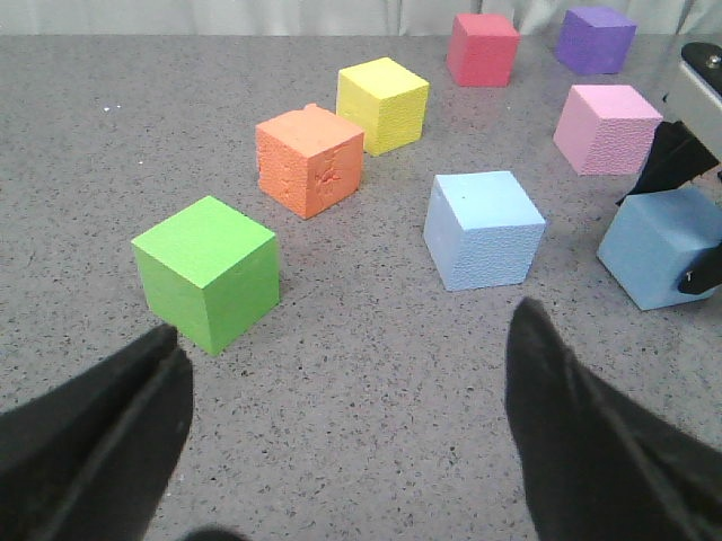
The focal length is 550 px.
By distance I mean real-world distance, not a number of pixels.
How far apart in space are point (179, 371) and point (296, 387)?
23.7cm

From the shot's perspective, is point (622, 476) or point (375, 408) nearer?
point (622, 476)

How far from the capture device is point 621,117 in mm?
482

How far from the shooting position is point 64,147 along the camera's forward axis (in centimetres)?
49.6

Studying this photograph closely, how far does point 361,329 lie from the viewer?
1.200ft

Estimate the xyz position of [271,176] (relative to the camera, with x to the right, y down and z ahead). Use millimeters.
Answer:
(-73, -56, 447)

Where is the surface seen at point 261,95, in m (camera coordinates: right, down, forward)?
(-0.108, -0.161, 0.593)

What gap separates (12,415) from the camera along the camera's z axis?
0.239 ft

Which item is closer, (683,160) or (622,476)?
(622,476)

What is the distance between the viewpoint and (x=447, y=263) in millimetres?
392

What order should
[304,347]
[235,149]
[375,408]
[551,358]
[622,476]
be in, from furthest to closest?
[235,149]
[304,347]
[375,408]
[551,358]
[622,476]

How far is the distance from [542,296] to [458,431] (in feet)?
0.43

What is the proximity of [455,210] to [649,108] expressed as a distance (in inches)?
9.91

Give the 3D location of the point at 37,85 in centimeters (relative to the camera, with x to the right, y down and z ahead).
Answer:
(-33.3, -16.5, 57.4)

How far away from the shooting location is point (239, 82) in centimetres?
60.9

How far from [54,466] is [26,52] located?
0.69 metres

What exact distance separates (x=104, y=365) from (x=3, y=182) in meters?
0.45

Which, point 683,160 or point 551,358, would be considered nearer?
point 551,358

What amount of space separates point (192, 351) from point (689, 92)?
315mm

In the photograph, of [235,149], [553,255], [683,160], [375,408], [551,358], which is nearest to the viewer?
[551,358]

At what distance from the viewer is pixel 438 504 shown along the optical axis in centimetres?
28.5

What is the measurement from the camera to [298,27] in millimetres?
713

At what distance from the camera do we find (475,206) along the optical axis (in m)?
0.38
